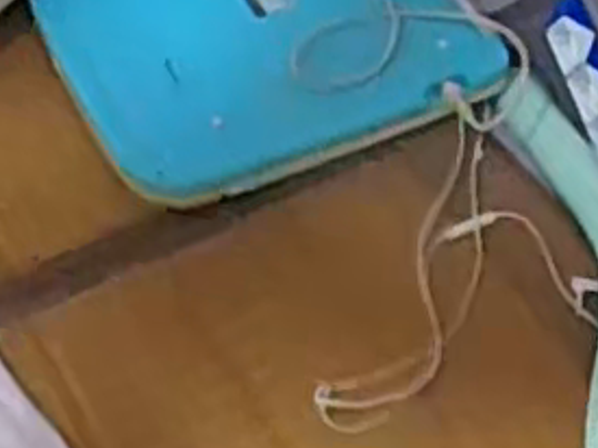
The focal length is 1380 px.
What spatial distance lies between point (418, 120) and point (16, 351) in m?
0.285

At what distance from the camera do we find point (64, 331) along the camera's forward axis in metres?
0.766

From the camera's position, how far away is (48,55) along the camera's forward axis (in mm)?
912

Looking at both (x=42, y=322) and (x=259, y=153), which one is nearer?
(x=42, y=322)

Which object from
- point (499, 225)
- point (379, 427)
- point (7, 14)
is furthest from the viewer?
point (7, 14)

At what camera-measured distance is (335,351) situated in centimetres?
75.9

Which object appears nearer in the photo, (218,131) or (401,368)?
(401,368)

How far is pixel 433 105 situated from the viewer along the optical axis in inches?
33.94

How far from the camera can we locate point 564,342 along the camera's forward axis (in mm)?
756

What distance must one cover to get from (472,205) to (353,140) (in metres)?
0.088

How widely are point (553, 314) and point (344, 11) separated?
0.259 m

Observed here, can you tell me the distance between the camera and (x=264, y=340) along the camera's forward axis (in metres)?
0.760

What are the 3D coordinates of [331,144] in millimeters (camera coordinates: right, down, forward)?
(20, -49, 854)

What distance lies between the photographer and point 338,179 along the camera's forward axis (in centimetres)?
83.9

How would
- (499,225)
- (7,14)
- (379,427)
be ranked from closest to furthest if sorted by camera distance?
(379,427), (499,225), (7,14)

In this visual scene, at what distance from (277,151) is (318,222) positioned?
0.061 metres

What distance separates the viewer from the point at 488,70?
0.871 meters

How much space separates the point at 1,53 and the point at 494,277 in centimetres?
36.4

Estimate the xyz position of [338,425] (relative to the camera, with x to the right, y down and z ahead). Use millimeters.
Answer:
(21, 106, 728)

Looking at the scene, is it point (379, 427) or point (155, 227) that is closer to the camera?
point (379, 427)

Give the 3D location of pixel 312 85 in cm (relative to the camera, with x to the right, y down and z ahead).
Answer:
(0.8, -8.8, 87.4)

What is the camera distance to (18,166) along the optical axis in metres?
0.849

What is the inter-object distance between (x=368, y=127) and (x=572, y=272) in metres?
0.161
